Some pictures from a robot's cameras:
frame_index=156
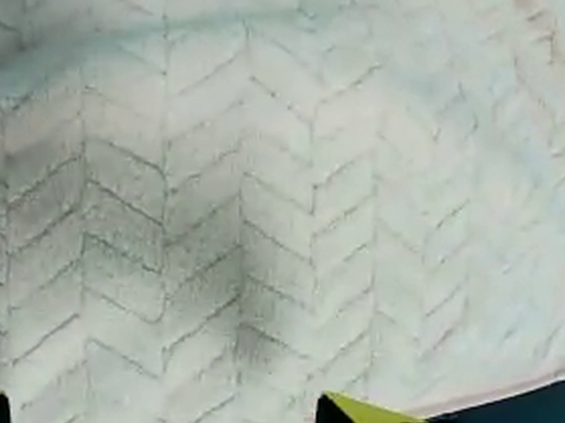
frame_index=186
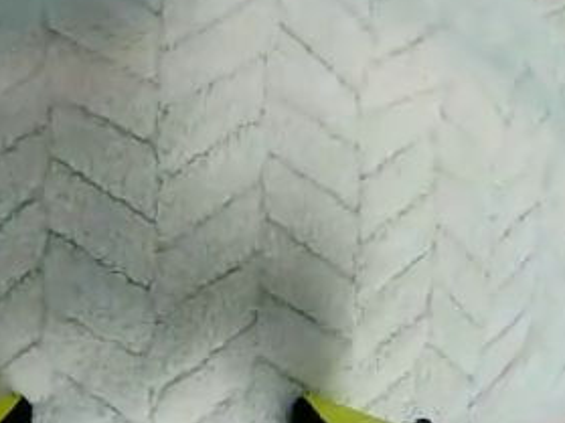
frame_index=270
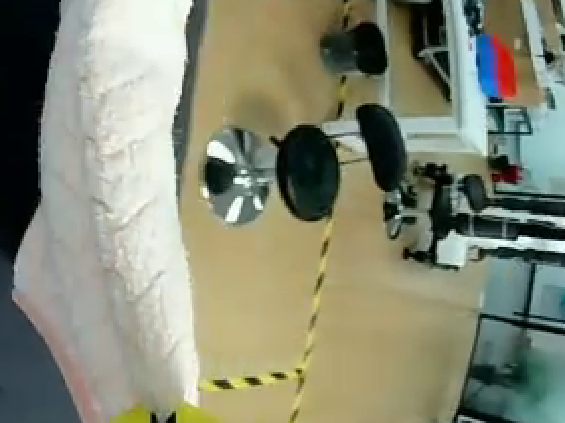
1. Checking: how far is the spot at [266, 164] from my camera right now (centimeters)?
~159.4 cm
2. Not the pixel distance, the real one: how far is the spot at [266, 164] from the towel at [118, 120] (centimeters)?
~149.0 cm
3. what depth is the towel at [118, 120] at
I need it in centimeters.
~11.1 cm
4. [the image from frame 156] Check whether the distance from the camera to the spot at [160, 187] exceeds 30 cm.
no
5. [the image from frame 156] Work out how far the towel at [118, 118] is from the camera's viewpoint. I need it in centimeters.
~12.4 cm
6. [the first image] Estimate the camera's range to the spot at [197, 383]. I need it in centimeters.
~12.7 cm
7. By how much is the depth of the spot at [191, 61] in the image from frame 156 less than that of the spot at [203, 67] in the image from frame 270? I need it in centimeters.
125.1 cm
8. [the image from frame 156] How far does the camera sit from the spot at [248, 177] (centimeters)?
~13.8 cm
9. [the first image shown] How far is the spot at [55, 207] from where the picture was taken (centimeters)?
~11.6 cm
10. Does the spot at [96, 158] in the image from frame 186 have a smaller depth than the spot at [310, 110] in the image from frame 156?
yes
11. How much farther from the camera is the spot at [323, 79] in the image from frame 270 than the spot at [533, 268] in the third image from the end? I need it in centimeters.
171.0 cm
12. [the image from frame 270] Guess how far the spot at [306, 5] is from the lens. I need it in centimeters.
~184.1 cm
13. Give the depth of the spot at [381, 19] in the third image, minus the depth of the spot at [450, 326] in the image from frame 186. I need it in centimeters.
184.8 cm
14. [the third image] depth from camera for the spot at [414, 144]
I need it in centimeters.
~181.9 cm
